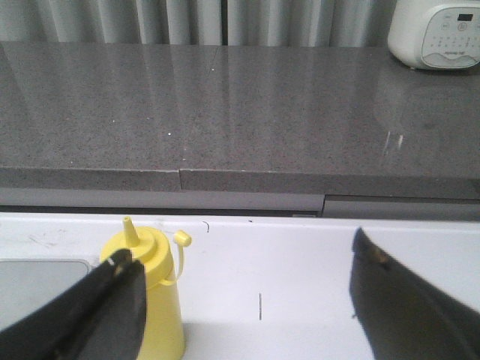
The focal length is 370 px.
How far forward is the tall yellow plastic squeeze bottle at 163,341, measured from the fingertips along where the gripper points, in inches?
about 7.3in
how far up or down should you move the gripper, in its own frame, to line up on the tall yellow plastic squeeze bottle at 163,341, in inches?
down by 8.4in
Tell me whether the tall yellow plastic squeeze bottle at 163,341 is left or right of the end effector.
left
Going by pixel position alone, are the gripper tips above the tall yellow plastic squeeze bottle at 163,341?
yes
